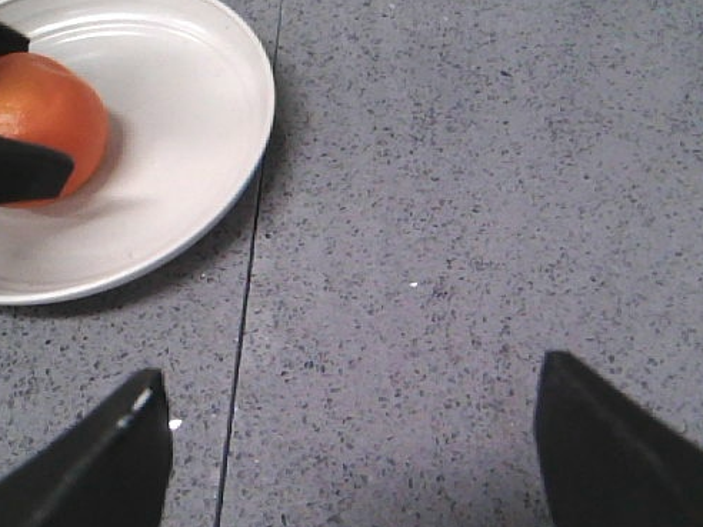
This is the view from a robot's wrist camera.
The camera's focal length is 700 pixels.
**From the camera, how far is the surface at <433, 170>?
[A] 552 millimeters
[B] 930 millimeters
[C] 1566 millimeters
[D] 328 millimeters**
D

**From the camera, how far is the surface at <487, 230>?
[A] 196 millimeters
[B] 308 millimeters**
B

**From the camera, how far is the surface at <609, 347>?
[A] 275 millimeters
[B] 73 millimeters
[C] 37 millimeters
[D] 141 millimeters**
A

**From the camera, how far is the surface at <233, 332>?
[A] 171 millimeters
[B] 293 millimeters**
B

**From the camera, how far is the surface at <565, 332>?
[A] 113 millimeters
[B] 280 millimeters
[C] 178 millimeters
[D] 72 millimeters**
B

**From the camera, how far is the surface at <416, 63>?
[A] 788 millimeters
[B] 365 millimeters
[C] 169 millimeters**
B

